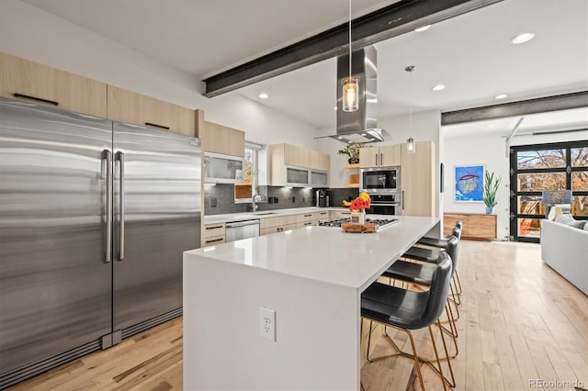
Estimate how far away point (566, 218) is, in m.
4.387
